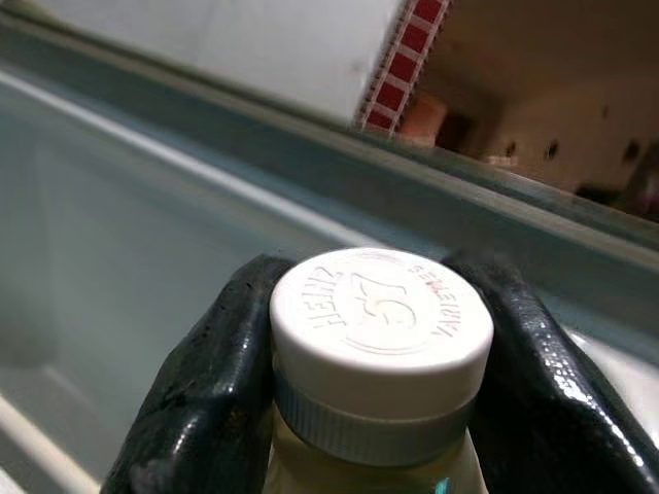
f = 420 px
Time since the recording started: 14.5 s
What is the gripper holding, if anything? It is holding a bottle with a white cap between its black fingers.
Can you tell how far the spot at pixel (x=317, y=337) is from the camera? 0.060m
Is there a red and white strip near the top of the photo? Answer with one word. Yes
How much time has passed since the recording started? 14.5 seconds
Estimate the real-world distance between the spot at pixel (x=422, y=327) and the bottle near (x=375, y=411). 0.014m
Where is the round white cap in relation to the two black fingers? The white cap is between the two black fingers.
